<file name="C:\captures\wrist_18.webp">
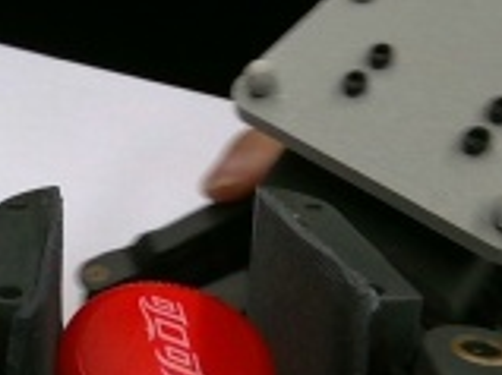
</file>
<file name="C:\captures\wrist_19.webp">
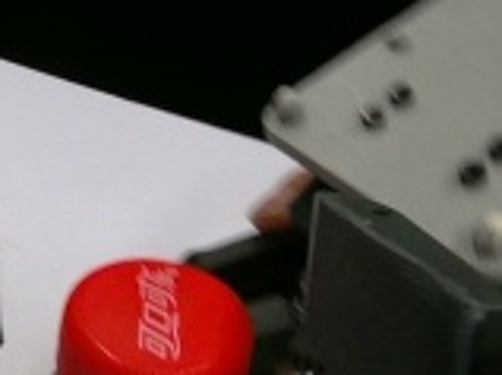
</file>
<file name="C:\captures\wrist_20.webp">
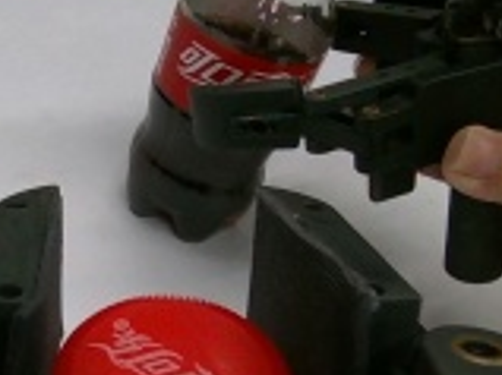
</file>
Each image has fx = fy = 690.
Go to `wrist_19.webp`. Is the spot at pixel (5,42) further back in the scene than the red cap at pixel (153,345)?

Yes

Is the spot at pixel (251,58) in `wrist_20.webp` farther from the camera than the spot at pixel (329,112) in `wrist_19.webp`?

Yes

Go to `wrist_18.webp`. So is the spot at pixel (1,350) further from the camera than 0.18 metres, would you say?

No

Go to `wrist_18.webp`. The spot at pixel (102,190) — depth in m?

Approximately 0.419 metres

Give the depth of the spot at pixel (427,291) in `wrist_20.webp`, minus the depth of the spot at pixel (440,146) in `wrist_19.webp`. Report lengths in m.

0.225 metres

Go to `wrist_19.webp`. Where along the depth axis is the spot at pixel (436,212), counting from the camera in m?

Approximately 0.120 metres

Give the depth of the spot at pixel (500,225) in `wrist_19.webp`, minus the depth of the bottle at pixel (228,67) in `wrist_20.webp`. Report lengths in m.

-0.144 metres

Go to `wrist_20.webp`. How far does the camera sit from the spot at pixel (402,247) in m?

Approximately 0.373 metres

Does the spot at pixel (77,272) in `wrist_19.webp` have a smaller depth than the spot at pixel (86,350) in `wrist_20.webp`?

No

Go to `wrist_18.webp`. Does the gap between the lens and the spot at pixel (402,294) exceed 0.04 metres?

Yes

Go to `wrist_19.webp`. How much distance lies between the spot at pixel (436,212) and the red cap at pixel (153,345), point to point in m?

Approximately 0.052 metres

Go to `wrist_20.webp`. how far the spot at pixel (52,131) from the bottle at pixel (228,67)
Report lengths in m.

Approximately 0.124 metres

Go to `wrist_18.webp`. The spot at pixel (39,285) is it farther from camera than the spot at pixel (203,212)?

No

